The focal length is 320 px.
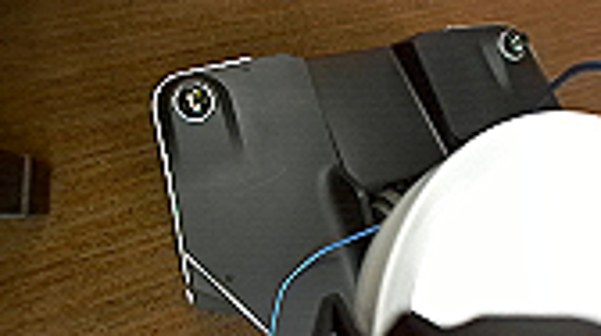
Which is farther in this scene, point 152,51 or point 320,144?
point 152,51

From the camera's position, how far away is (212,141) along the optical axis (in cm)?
43.2

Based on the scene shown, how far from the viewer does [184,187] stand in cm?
41.0

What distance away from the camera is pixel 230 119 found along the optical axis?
1.458ft

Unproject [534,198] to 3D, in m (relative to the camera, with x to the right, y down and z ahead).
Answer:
(0.099, 0.013, 0.137)

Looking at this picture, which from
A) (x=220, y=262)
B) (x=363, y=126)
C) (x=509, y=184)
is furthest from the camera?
(x=363, y=126)

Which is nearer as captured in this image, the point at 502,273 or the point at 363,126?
the point at 502,273

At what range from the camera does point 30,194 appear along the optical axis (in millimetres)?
644

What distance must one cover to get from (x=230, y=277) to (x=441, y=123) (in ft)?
1.272

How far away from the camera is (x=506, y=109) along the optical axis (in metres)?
0.532

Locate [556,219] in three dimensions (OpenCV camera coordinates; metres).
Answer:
(0.108, 0.022, 0.137)

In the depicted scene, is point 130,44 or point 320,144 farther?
point 130,44

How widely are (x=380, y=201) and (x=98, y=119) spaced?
465 mm

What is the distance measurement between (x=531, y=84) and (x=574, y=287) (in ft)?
1.769

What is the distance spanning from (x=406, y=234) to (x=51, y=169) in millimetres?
626

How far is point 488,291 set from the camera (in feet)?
0.435

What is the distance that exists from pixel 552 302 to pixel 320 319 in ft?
0.345

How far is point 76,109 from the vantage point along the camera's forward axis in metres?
0.555

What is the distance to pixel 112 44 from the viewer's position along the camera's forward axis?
599 millimetres

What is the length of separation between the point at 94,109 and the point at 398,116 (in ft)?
1.653

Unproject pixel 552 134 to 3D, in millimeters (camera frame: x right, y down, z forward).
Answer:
(103, -14, 133)

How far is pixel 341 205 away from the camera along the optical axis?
424 mm

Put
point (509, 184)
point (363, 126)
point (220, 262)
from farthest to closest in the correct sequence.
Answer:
point (363, 126), point (220, 262), point (509, 184)
